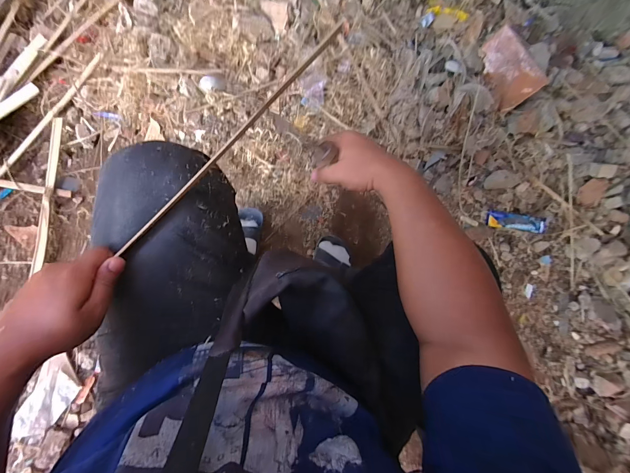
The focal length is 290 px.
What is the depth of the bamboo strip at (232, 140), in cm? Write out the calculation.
Endpoints: (346, 22), (118, 256)
True size ≈ 40.7 cm
Size in pixels = sqrt((346 - 118)^2 + (256 - 22)^2) = 327 px
Distance from the camera = focal length * true size / size in pixels = 290 * 40.7 / 327 = 36.1 cm
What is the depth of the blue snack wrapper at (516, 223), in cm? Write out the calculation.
Endpoints: (485, 218), (546, 226)
True size ≈ 18.4 cm
Size in pixels = sqrt((546 - 485)^2 + (226 - 218)^2) = 62 px
Distance from the camera = focal length * true size / size in pixels = 290 * 18.4 / 62 = 86.1 cm
